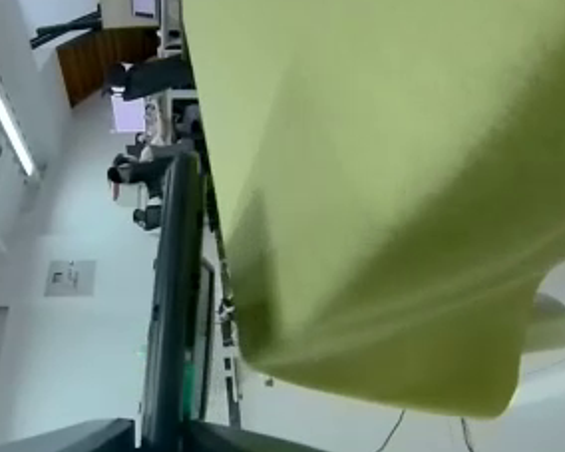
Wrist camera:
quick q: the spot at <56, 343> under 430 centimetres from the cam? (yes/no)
yes
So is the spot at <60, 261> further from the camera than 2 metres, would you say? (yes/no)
yes
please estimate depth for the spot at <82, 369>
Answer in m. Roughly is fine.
~2.30 metres
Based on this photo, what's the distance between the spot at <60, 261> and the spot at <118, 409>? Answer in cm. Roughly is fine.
~186 centimetres
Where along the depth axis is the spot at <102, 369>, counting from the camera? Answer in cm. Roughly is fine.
~238 centimetres
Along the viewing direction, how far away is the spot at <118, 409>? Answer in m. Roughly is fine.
~2.24 metres
